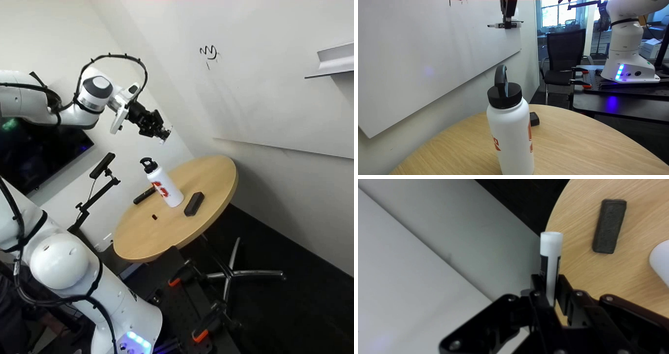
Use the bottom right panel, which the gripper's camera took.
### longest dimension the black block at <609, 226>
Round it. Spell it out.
thirteen centimetres

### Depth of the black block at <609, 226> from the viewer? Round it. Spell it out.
forty-three centimetres

